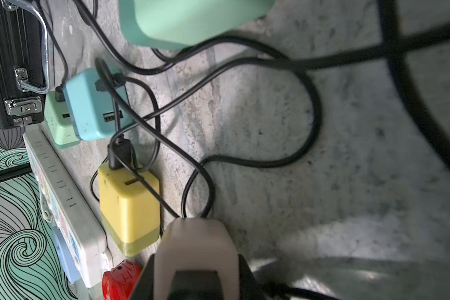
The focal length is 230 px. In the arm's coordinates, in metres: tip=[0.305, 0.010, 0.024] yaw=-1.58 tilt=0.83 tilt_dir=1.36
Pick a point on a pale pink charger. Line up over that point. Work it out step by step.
Pale pink charger: pixel (193, 246)
Going straight down, the gripper lands at: (232, 237)
Gap right in the image ≈ 0.010 m, after correcting for the viewing angle (in raw pixels, the point is left of the landing spot)
Gap up in the image ≈ 0.022 m, after correcting for the viewing angle (in raw pixels, the point is below the landing spot)
Image right, in the arm's axes = (cos(yaw), sin(yaw)) = (cos(-1.58), sin(-1.58)) = (-0.009, -1.000)
Image up, in the arm's axes = (-sin(yaw), cos(yaw)) = (1.000, -0.009)
Move = gap right × image right + gap up × image up = 0.010 × (-0.009, -1.000) + 0.022 × (1.000, -0.009) = (0.022, -0.010) m
New position = tip + move = (0.305, 0.010) + (0.022, -0.010) = (0.327, 0.000) m
Length of the move = √(0.022² + (-0.010)²) = 0.024 m
Lined up already (within 0.02 m)? 0.024 ≥ 0.02, so no
